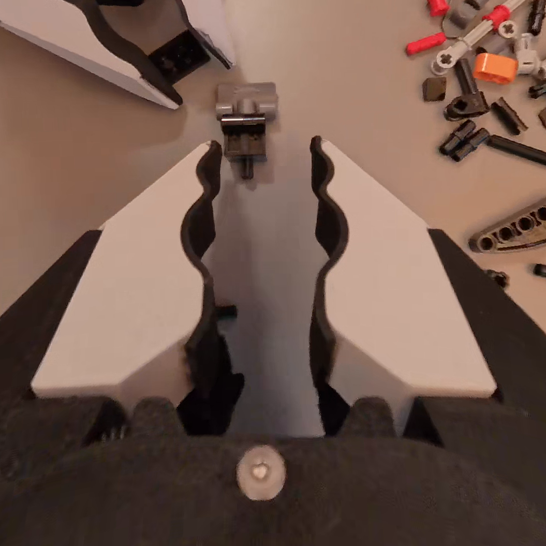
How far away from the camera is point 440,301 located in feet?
0.260

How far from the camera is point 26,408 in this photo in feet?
0.211

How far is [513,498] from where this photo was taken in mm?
55

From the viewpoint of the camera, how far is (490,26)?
150 millimetres

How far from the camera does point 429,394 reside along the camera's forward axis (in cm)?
6.8

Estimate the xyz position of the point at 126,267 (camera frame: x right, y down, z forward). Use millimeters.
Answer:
(-29, -2, 84)

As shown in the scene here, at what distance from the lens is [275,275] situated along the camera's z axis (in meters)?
0.168

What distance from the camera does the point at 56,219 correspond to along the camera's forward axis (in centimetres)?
16.9

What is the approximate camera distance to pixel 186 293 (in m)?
0.079

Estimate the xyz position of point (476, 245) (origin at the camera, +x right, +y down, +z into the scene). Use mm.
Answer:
(76, -12, 157)

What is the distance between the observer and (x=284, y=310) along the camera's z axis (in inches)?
6.68

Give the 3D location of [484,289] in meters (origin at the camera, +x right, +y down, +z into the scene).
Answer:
(0.040, 0.002, 0.082)
